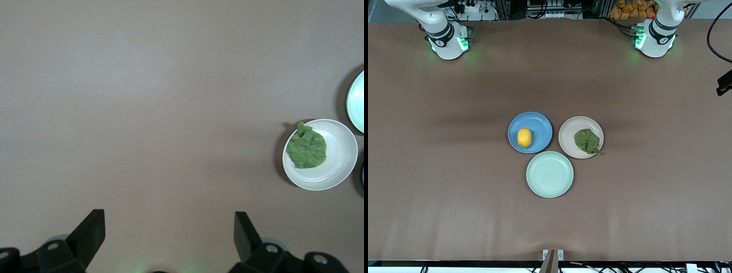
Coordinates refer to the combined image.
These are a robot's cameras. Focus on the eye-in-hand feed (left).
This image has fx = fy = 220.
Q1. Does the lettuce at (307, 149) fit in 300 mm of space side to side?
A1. yes

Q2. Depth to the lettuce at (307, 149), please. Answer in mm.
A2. 594 mm

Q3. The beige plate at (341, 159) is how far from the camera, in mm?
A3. 601 mm

